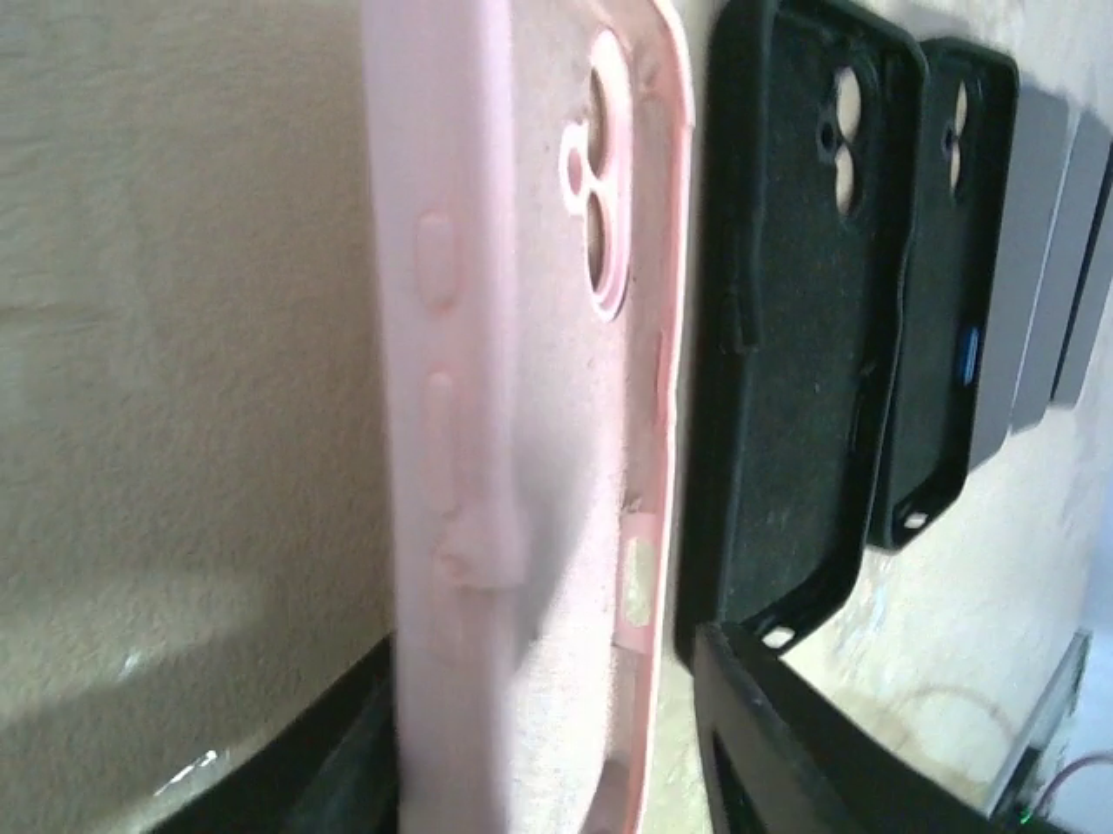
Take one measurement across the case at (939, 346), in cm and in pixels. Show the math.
Real span ≈ 15.3 cm
Endpoints: (920, 530), (972, 43)
Apparent span = sqrt((972 - 920)^2 + (530 - 43)^2) = 490 px
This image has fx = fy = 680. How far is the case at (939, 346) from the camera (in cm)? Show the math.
Distance = focal length * real span / apparent span = 680 * 15.3 / 490 = 21.2 cm
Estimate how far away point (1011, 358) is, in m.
0.287
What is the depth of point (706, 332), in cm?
13.8
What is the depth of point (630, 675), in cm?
13.6
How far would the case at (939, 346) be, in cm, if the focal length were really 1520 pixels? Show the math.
Distance = focal length * real span / apparent span = 1520 * 15.3 / 490 = 47.5 cm
